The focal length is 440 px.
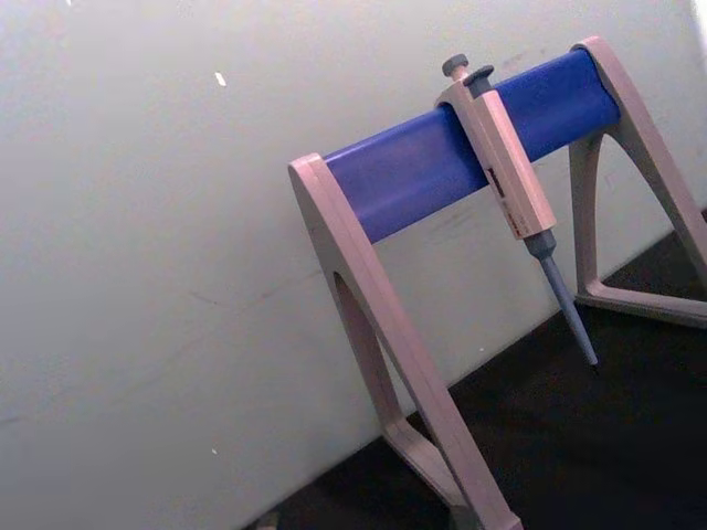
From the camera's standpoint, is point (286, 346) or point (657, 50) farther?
point (657, 50)

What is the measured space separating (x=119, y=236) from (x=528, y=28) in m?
0.413

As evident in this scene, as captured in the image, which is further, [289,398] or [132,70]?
[289,398]

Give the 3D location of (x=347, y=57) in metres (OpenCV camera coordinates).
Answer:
(-0.007, -0.168, 0.363)

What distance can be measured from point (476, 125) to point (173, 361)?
30.2 cm

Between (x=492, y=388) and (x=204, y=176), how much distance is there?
29.4 centimetres

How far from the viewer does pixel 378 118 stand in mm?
383

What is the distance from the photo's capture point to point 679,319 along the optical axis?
0.328 m

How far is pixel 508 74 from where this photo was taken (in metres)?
0.420

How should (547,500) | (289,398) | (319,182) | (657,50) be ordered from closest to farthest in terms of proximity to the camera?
(319,182), (547,500), (289,398), (657,50)

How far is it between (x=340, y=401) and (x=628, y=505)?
0.815 ft

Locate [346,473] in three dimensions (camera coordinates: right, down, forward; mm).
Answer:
(-7, 178, 360)

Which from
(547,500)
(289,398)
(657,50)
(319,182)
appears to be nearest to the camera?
(319,182)

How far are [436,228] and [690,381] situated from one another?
0.227 metres

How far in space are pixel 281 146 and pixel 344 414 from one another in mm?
261

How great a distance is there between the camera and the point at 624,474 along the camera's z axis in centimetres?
25.3

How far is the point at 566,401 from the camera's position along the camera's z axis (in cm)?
32.2

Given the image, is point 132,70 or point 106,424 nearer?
point 132,70

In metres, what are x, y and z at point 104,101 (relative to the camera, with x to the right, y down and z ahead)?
(-0.181, -0.114, 0.311)

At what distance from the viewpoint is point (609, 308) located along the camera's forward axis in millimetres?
379

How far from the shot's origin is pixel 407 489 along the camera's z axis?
32.7 centimetres

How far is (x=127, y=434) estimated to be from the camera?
36.3 cm

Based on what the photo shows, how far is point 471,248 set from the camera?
1.435 ft
